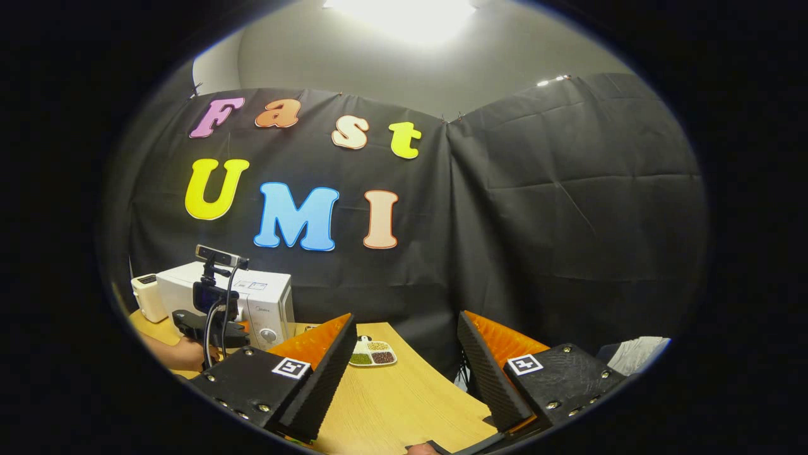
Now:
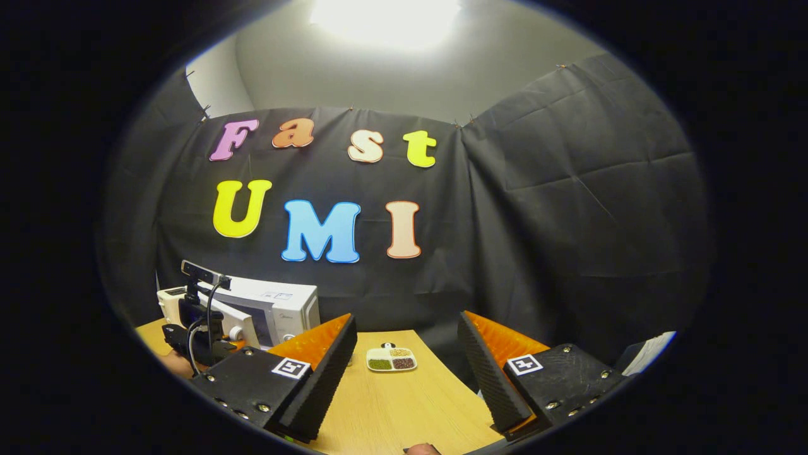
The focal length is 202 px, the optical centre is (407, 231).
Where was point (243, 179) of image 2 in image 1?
[220, 157]
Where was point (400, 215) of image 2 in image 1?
[379, 204]
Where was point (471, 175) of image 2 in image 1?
[452, 171]
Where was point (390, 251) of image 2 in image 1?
[366, 241]
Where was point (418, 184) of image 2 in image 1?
[400, 175]
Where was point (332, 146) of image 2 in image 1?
[317, 129]
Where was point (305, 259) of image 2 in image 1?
[279, 245]
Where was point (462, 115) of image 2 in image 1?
[450, 111]
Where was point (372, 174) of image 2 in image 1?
[353, 160]
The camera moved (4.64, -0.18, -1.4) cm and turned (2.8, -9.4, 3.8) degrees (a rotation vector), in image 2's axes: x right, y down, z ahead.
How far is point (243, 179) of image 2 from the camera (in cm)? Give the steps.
Match in image 1: (220, 157)
Lens distortion: too large to triangulate
Depth by eye ≈ 71.6 cm
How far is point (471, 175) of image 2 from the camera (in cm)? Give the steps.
Match in image 1: (452, 171)
Lens distortion: too large to triangulate
Depth by eye ≈ 104.3 cm
